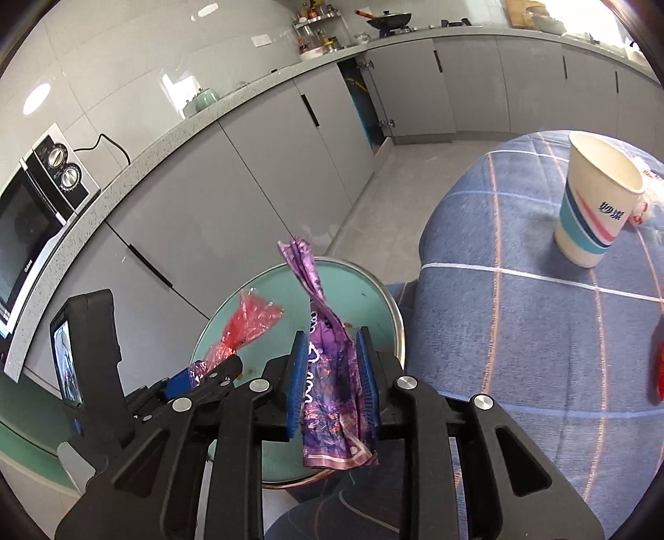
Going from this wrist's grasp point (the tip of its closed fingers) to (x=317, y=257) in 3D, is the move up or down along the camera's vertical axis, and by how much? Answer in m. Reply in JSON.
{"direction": "up", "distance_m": 0.051}

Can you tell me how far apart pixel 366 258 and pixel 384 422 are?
3.390ft

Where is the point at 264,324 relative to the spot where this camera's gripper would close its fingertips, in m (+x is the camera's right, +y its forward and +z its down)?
(-0.060, 0.097, 0.010)

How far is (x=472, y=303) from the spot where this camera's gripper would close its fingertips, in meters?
0.10

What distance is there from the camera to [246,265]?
744 mm

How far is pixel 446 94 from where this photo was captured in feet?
3.82

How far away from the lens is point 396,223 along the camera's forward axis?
45.09 inches

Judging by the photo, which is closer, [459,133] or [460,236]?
[460,236]

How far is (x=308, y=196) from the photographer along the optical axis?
3.072ft

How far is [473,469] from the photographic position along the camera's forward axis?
0.149 ft

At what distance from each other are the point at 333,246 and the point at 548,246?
1003mm

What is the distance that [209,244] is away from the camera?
24.61 inches

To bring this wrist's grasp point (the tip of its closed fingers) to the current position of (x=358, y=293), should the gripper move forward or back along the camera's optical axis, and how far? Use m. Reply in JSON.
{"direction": "forward", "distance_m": 0.114}

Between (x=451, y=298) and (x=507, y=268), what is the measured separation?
51 mm

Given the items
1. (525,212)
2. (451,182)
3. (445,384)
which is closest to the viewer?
(445,384)

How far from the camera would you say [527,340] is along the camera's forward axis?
4.59 inches

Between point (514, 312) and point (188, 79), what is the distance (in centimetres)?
149.6

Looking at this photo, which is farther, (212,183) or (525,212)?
(212,183)

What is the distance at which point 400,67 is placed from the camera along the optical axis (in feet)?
3.76

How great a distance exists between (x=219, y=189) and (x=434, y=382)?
2.210ft

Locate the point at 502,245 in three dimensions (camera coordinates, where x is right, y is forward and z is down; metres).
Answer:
(0.134, 0.164, -0.021)

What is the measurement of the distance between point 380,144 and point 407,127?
9.26 inches

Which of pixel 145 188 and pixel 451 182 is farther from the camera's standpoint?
pixel 451 182

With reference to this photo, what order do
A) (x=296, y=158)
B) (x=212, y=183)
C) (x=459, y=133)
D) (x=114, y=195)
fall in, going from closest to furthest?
(x=114, y=195) → (x=212, y=183) → (x=296, y=158) → (x=459, y=133)

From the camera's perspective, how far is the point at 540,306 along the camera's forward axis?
125 millimetres

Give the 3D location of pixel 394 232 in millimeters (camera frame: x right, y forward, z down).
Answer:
(292, 1115, -179)

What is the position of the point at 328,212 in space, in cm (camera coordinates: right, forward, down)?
(-0.3, 106.1, -25.4)
